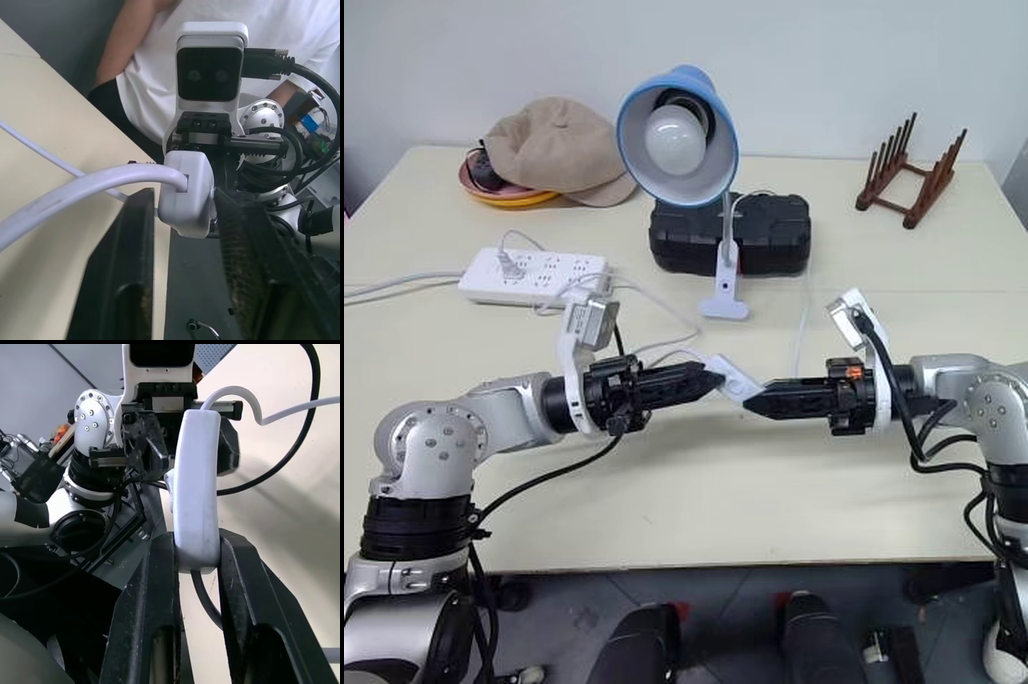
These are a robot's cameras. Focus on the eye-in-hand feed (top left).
The switch at (188, 192) appears at a camera distance of 98 mm.
When the surface at (252, 12) and the surface at (226, 162) are compared by camera distance, the farther is the surface at (252, 12).
Of the surface at (256, 168) and the surface at (177, 169), the more remote from the camera is the surface at (256, 168).
In the comparison between the surface at (79, 238) and the surface at (142, 106), the closer to the camera is the surface at (79, 238).
